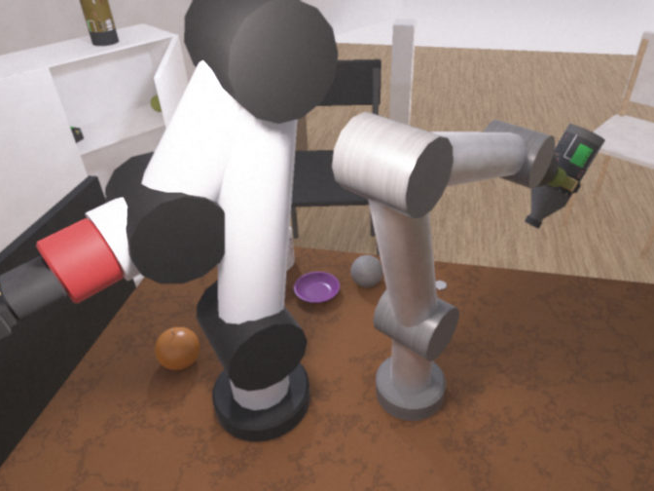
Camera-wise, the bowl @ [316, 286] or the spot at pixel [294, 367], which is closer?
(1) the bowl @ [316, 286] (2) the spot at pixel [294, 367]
2
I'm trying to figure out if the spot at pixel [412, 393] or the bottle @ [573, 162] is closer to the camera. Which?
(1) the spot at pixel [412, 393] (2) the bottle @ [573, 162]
1
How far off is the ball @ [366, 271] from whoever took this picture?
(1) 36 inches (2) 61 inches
1
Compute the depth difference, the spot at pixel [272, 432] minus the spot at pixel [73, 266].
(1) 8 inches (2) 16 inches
1
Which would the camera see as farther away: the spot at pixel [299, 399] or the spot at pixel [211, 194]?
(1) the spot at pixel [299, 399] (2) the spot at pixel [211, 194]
1
